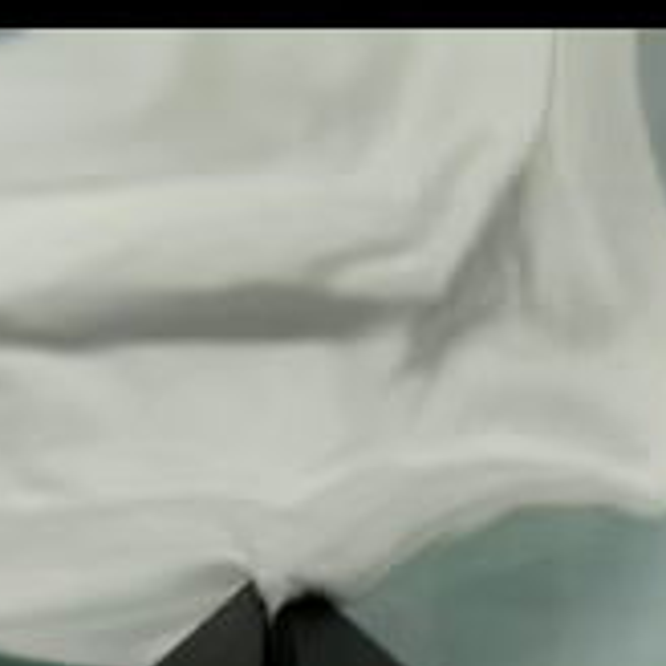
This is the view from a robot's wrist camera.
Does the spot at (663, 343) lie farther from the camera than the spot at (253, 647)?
yes
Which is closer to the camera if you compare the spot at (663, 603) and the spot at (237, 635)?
the spot at (237, 635)
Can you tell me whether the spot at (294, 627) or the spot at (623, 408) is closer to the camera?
the spot at (294, 627)
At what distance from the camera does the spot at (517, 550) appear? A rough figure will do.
roughly 12 in
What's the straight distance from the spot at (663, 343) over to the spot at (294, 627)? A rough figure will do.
roughly 7 in
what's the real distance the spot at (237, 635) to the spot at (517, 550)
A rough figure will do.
roughly 6 in
